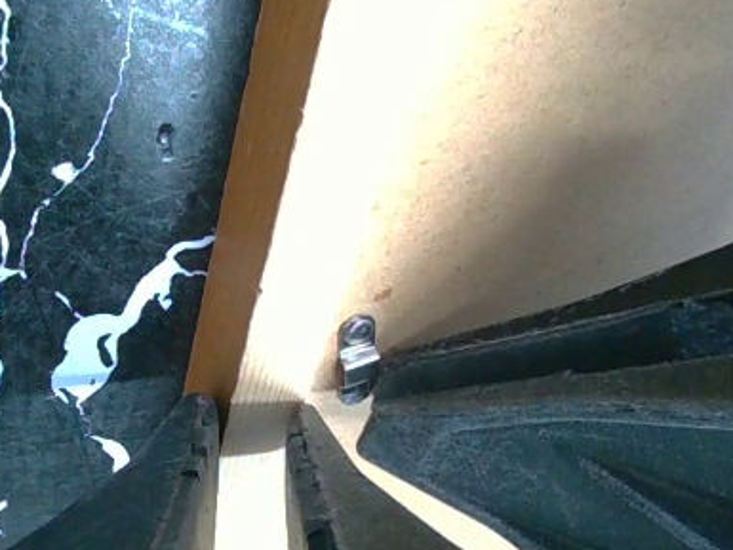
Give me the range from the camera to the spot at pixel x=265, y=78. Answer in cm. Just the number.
12.3

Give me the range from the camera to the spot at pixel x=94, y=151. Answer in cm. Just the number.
12.1

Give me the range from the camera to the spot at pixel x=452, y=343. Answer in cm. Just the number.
15.9

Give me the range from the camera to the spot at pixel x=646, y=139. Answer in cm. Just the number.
16.0

